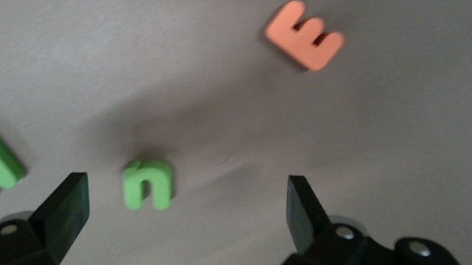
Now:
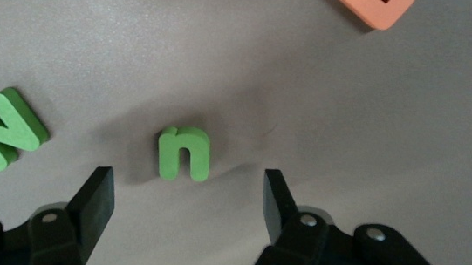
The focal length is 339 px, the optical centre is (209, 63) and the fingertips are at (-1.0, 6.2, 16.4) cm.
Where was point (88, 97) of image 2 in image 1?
[60, 135]
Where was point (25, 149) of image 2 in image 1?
[3, 186]
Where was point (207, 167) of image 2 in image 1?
[168, 197]
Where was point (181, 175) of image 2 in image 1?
[145, 205]
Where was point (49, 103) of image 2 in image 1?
[24, 143]
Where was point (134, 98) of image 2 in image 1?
[101, 137]
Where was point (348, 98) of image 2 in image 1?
[292, 130]
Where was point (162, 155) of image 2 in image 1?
[127, 187]
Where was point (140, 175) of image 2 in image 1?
[108, 207]
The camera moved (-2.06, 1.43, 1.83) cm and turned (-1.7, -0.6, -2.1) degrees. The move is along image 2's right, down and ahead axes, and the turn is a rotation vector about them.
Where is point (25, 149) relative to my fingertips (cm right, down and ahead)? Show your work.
Match in image 1: (3, 186)
Lens distortion: small, but the parallax is too slight for a reliable depth
Estimated depth ≈ 15.7 cm
Right of the camera = (x - centre x) · depth / focal length = (25 - 209) · 15.7 / 339 = -8.5 cm
Down from the camera = (y - centre y) · depth / focal length = (149 - 63) · 15.7 / 339 = 4.0 cm
Offset = (right, down, depth) - fingertips = (-8.5, 4.0, 15.7) - (-1.0, 6.2, 16.4) = (-7.5, -2.2, -0.7) cm
Would the fingertips close on that exact spot? no
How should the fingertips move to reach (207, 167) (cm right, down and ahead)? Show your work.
Match in image 1: (168, 197)
Lens distortion: small
Without the rotation = (168, 197) rotated by (1.7, 0.6, 2.1) degrees = (167, 184)
Parallax in x = 167 - 207 = -40 px
Pixels from centre = 167 - 209 = -42 px
Depth = (focal length · move right - pixels from centre · move ahead) / parallax = (339 · (-2.06) - (-42) · 1.83) / (-40) = (-698.34 - (-76.86)) / (-40) = -621.48 / (-40) = 15.5 cm
Right of the camera = (x - centre x) · depth / focal length = (207 - 209) · 15.5 / 339 = -0.1 cm
Down from the camera = (y - centre y) · depth / focal length = (167 - 63) · 15.5 / 339 = 4.8 cm
Offset = (right, down, depth) - fingertips = (-0.1, 4.8, 15.5) - (-1.0, 6.2, 16.4) = (0.9, -1.4, -0.9) cm
Would the fingertips close on that exact spot? maybe
